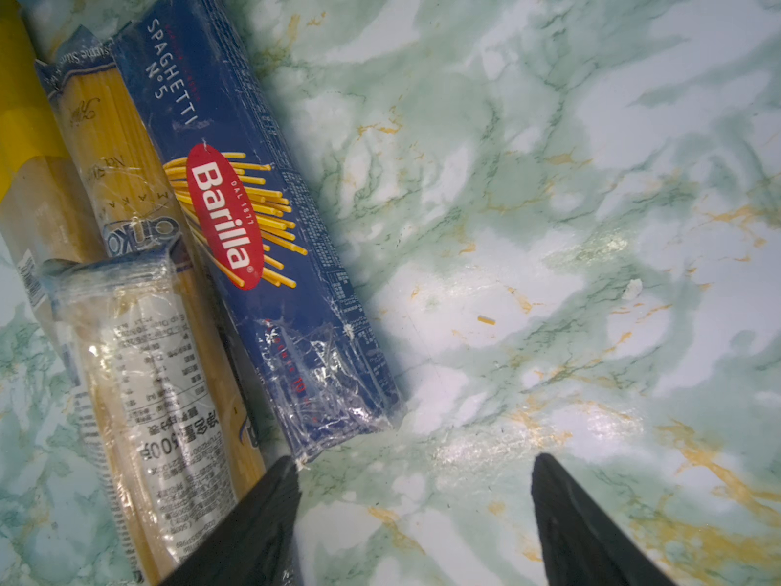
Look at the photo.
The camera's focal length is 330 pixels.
Which direction word would guide someone correctly about where the barcode @ (27, 265) is relative to the dark blue Barilla spaghetti pack @ (242, 194), left or right? Answer: left
To look directly at the dark blue Barilla spaghetti pack @ (242, 194), should a person sharing the camera's viewpoint turn left or right? Answer: left
